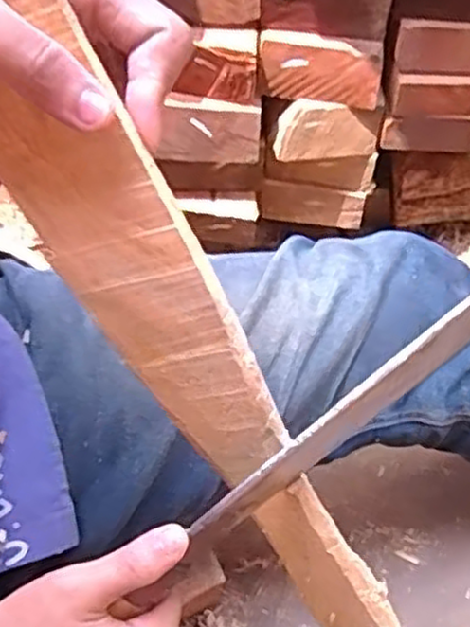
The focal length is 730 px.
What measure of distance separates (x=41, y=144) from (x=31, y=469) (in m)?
0.21

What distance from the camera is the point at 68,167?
0.959 feet

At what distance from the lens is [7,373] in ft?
1.45

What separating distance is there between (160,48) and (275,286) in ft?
0.78

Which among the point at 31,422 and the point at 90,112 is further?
the point at 31,422

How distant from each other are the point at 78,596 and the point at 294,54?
0.60m

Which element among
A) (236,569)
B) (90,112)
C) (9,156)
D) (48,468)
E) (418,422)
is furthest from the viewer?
(236,569)

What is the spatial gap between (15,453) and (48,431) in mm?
22

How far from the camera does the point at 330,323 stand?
1.622 ft

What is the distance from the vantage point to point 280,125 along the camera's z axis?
32.59 inches

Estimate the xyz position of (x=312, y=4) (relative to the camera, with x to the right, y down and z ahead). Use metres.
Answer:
(0.076, -0.282, 0.737)

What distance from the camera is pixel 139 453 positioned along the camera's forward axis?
18.08 inches

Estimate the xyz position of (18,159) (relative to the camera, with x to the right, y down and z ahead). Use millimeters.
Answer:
(-78, -54, 296)

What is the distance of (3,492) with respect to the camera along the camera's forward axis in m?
0.42

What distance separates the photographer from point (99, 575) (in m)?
0.32

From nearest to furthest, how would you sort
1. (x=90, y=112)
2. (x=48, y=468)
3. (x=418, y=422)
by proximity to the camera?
(x=90, y=112) → (x=48, y=468) → (x=418, y=422)

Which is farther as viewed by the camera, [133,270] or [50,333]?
[50,333]

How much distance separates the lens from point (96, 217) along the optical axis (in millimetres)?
301

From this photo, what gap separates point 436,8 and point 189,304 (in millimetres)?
552

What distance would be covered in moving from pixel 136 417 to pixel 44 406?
5.4 centimetres

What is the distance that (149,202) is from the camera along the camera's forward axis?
29.0 cm

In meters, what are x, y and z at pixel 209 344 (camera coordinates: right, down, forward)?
(-0.010, 0.014, 0.319)

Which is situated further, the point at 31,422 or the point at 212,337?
the point at 31,422
